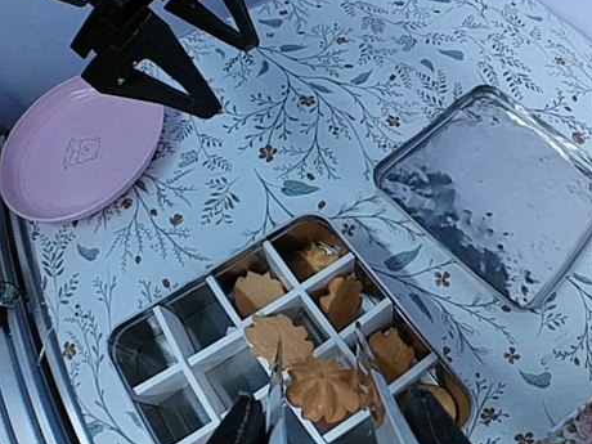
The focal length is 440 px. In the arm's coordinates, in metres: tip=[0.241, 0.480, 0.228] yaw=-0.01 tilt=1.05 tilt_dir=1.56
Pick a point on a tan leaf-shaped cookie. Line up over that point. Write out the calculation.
Tan leaf-shaped cookie: at (328, 393)
Going straight down, the gripper lands at: (340, 437)
Offset right in the image ≈ -0.005 m
Offset up in the image ≈ 0.025 m
Image right, in the arm's axes = (cos(yaw), sin(yaw)) = (cos(-0.01), sin(-0.01)) = (1.000, -0.010)
Image up, in the arm's axes = (-sin(yaw), cos(yaw)) = (0.010, 1.000)
Move = offset right × image right + offset up × image up = -0.005 × (1.000, -0.010) + 0.025 × (0.010, 1.000) = (-0.005, 0.025) m
Goal = tip + move = (0.241, 0.480) + (-0.005, 0.025) = (0.236, 0.505) m
Distance to move = √((-0.005)² + 0.025²) = 0.025 m
Lined up to begin with (within 0.02 m)? 0.025 ≥ 0.02, so no
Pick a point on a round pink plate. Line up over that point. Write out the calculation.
Round pink plate: at (77, 152)
Going straight down, the gripper lands at: (340, 437)
Offset right in the image ≈ -0.268 m
Offset up in the image ≈ 0.258 m
Image right, in the arm's axes = (cos(yaw), sin(yaw)) = (cos(-0.01), sin(-0.01)) = (1.000, -0.010)
Image up, in the arm's axes = (-sin(yaw), cos(yaw)) = (0.010, 1.000)
Move = offset right × image right + offset up × image up = -0.268 × (1.000, -0.010) + 0.258 × (0.010, 1.000) = (-0.265, 0.261) m
Goal = tip + move = (0.241, 0.480) + (-0.265, 0.261) = (-0.024, 0.741) m
Distance to move = √((-0.265)² + 0.261²) = 0.372 m
Lined up to begin with (within 0.02 m)? 0.372 ≥ 0.02, so no
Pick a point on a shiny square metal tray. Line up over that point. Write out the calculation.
Shiny square metal tray: at (494, 196)
Going straight down, the gripper lands at: (340, 437)
Offset right in the image ≈ 0.143 m
Offset up in the image ≈ 0.192 m
Image right, in the arm's axes = (cos(yaw), sin(yaw)) = (cos(-0.01), sin(-0.01)) = (1.000, -0.010)
Image up, in the arm's axes = (-sin(yaw), cos(yaw)) = (0.010, 1.000)
Move = offset right × image right + offset up × image up = 0.143 × (1.000, -0.010) + 0.192 × (0.010, 1.000) = (0.145, 0.191) m
Goal = tip + move = (0.241, 0.480) + (0.145, 0.191) = (0.386, 0.671) m
Distance to move = √(0.145² + 0.191²) = 0.240 m
Lined up to begin with (within 0.02 m)? 0.240 ≥ 0.02, so no
